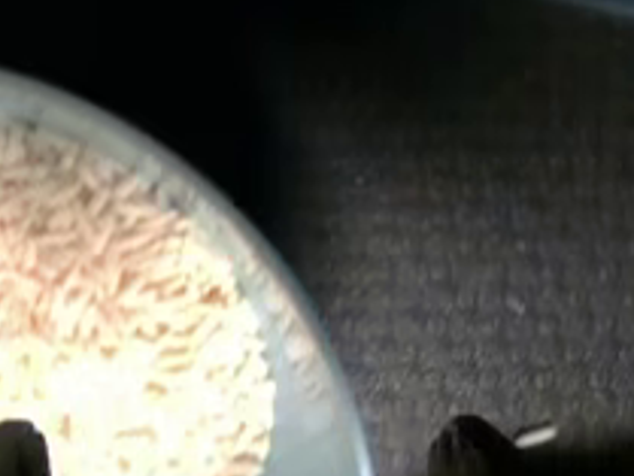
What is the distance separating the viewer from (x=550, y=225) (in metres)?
0.17

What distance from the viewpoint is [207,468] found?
159 mm

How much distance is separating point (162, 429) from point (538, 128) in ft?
0.25

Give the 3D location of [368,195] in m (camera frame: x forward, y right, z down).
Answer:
(0.161, 0.008, -0.007)

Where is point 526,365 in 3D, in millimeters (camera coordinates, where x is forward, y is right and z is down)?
(170, 34, 21)

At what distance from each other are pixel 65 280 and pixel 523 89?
3.06 inches

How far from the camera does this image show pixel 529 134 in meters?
0.16

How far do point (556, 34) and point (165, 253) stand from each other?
71mm

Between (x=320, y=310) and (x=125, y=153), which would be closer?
(x=125, y=153)

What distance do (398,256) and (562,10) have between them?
4.7 cm

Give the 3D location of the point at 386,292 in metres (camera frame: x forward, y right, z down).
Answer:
(0.165, 0.011, 0.009)

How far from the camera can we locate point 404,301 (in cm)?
16.6

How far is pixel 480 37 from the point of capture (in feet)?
0.52

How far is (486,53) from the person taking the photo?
15.7 cm

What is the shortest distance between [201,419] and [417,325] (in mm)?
39

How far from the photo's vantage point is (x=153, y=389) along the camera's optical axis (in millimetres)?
152

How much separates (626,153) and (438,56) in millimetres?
35

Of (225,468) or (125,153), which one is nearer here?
(125,153)

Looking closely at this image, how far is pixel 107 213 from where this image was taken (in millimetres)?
142

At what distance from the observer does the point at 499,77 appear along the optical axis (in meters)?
0.16
